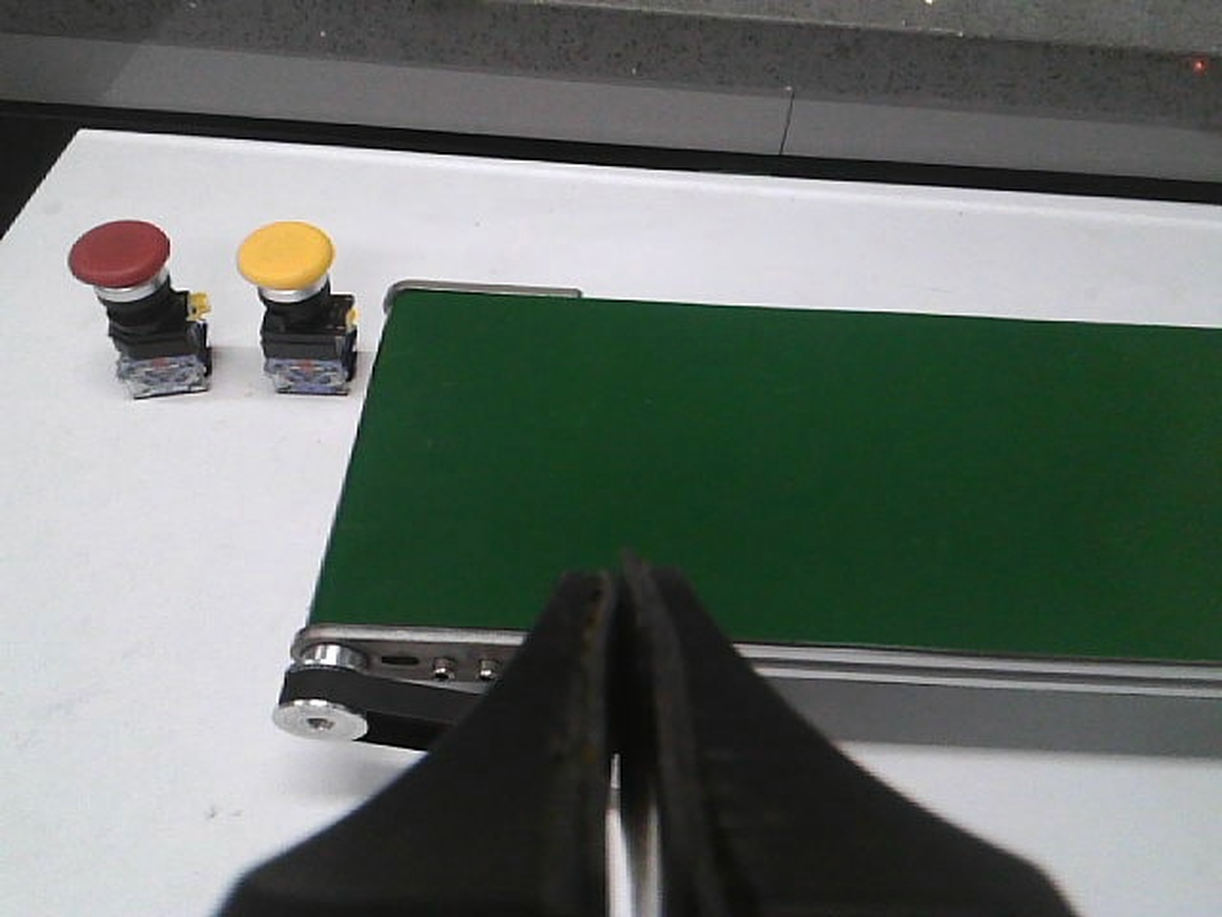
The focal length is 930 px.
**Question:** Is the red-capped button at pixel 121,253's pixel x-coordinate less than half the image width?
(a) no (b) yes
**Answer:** b

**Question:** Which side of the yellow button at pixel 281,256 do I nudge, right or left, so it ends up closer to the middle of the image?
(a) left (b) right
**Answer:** a

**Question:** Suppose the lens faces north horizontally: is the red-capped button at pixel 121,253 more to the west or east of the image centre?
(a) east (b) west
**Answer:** b

